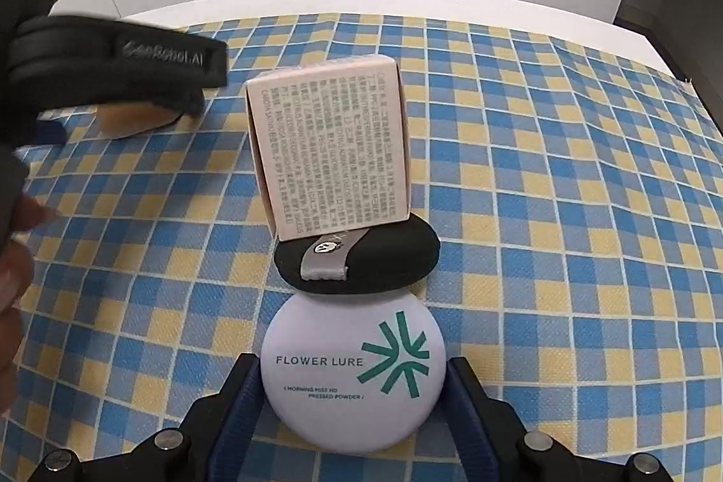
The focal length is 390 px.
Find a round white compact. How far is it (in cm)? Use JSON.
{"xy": [353, 372], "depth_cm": 10.9}
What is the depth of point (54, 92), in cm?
8.3
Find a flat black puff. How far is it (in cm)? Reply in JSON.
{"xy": [355, 257], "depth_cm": 11.3}
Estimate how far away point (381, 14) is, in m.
0.216
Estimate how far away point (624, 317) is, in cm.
12.0
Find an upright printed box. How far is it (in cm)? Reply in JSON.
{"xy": [331, 149], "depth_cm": 10.5}
